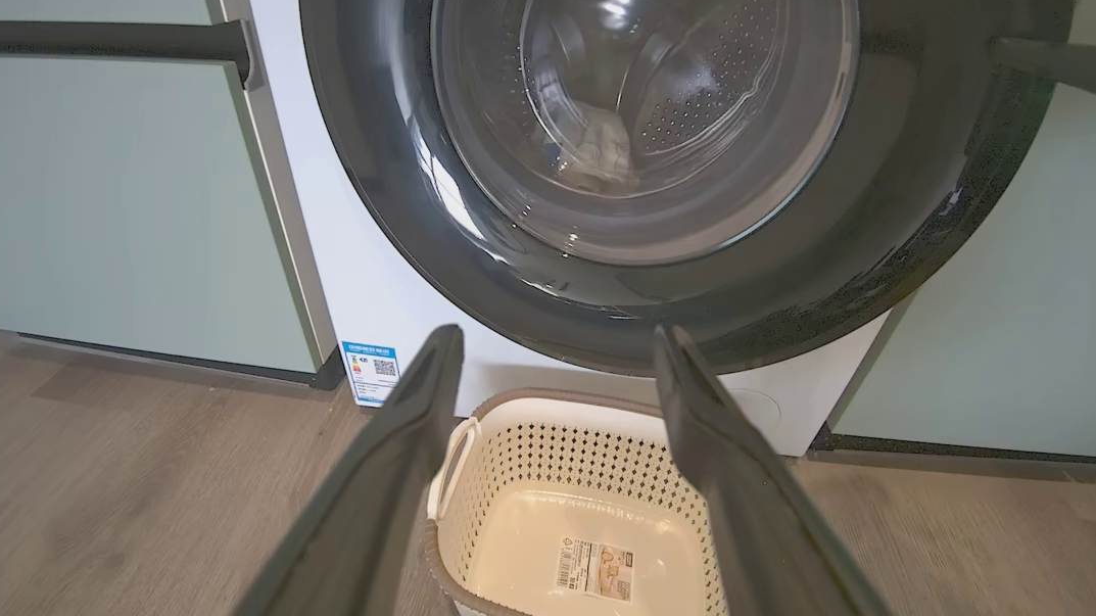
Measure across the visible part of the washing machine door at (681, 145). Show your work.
Physical size: about 51.9 cm
Endpoints: (333, 145), (1030, 145)
Size in the image = 1030 - 333 = 697 px
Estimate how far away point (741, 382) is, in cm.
57.6
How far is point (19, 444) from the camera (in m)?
0.67
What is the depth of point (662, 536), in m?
0.57
